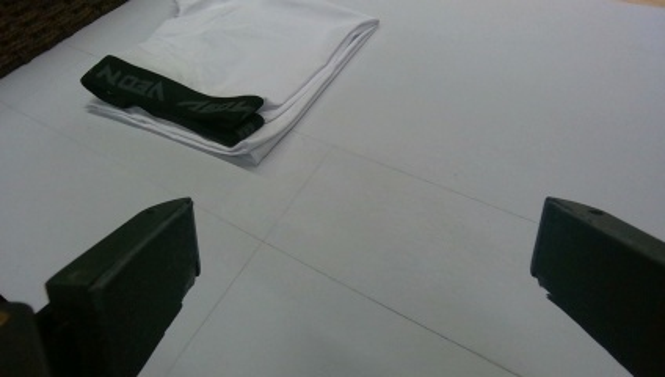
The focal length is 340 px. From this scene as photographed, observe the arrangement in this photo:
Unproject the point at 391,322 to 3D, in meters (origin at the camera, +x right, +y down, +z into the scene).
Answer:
(0.033, 0.074, 0.187)

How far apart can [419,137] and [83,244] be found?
0.250 metres

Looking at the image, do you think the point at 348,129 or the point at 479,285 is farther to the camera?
the point at 348,129

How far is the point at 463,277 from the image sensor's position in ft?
0.652

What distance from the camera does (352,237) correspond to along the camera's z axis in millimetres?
219

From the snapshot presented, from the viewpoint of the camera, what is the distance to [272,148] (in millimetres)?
267

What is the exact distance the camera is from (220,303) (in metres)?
0.200

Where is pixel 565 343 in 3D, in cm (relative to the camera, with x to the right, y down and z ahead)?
(12.1, 8.0, 17.5)

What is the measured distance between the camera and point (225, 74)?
1.053ft

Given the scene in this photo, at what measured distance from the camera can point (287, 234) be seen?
0.223 meters

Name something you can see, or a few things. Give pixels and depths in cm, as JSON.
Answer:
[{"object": "garment", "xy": [259, 47], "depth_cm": 34.6}]

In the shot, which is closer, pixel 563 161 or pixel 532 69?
pixel 563 161

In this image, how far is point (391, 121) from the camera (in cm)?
27.5

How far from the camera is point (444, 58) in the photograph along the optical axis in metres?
0.316

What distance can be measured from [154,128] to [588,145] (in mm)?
341

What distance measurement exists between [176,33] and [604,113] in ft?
1.310

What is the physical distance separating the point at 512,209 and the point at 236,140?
199 mm

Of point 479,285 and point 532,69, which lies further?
point 532,69
